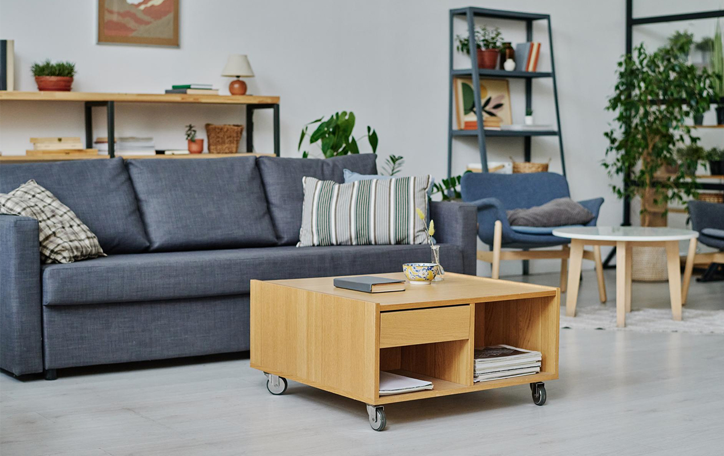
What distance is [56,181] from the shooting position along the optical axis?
153 inches

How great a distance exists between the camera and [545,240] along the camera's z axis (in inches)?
209

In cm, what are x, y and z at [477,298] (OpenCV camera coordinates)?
(37, 23, 293)

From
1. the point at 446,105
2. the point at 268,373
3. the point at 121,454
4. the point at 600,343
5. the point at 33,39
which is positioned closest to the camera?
the point at 121,454

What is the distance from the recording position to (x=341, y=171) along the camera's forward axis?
15.3 feet

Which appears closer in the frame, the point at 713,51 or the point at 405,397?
the point at 405,397

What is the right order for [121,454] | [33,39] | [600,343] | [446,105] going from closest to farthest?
1. [121,454]
2. [600,343]
3. [33,39]
4. [446,105]

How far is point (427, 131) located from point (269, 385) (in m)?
3.45

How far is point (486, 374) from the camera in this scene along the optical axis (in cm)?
296

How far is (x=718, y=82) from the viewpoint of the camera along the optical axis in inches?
260

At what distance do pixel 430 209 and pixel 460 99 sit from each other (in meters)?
2.20

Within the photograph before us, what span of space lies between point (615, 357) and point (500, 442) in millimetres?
1400

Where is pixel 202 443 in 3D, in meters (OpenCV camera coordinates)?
(-0.45, 0.61, 2.57)

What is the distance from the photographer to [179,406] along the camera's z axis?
3016 mm

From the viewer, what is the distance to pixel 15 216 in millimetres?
3369

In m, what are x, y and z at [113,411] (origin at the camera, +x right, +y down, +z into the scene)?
(-0.81, 0.60, 2.95)

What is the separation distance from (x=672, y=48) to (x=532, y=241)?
2.15 meters

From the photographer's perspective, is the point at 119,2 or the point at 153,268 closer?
the point at 153,268

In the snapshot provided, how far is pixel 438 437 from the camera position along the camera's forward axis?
2666 millimetres

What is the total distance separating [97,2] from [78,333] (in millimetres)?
2337

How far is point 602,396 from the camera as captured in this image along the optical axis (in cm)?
317

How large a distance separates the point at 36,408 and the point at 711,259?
407 cm

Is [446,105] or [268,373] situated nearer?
[268,373]
